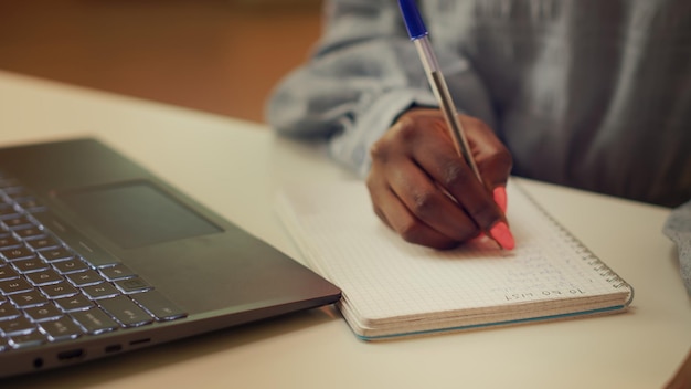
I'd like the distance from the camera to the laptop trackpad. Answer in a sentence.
Its depth is about 72.8 cm.
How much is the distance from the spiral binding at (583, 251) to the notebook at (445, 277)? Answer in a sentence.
That's roughly 8.0 cm.
